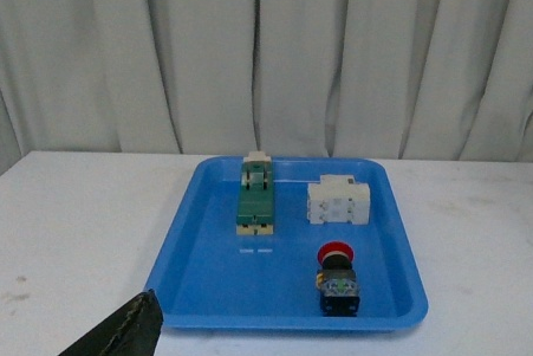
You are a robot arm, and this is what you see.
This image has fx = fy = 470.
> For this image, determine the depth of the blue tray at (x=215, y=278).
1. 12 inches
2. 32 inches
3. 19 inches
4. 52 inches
3.
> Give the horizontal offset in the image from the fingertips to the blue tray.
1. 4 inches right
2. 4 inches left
2.
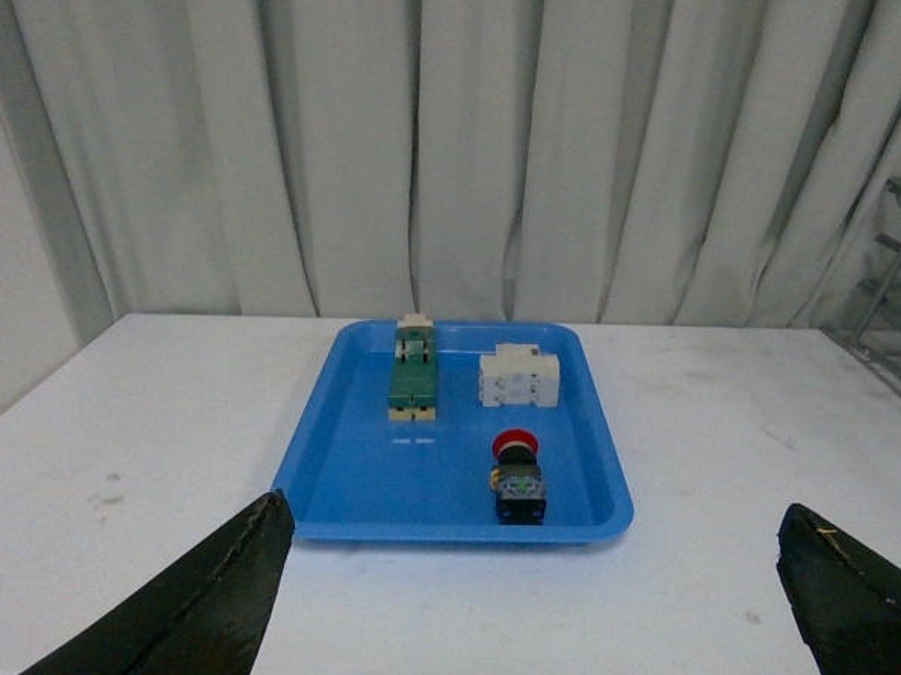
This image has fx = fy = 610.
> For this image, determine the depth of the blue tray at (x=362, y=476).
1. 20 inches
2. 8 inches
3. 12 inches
1.
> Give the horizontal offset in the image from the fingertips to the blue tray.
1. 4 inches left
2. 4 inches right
1.
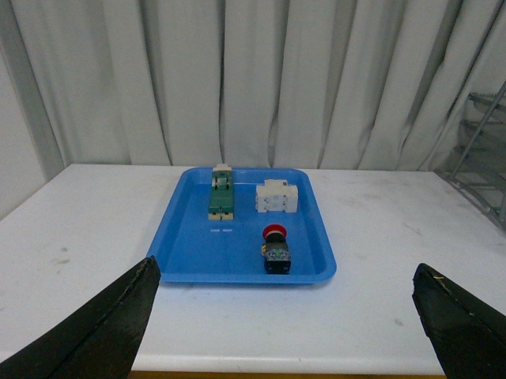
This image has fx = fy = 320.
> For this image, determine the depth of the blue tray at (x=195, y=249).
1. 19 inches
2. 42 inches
1.
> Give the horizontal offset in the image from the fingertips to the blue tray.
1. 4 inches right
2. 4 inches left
2.
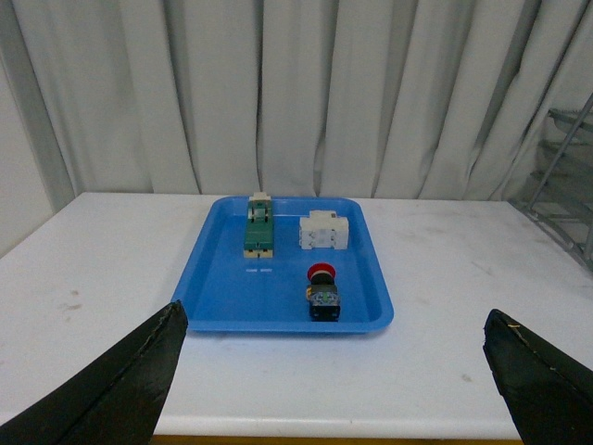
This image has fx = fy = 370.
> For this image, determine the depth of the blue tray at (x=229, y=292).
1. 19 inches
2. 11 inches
1.
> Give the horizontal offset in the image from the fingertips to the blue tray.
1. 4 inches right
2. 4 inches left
2.
